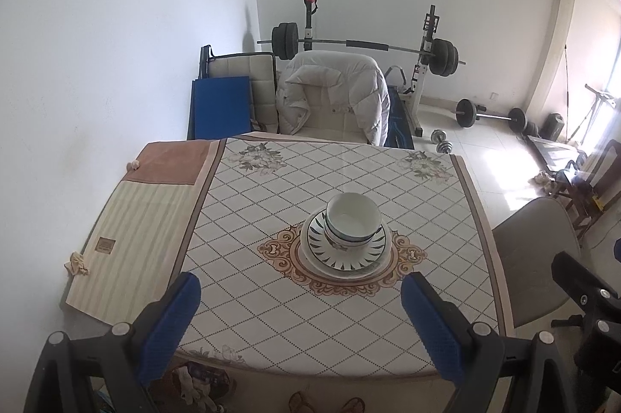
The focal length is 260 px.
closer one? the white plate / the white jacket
white plate
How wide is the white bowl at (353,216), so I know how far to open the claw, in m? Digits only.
0.115
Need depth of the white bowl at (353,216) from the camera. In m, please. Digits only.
0.529
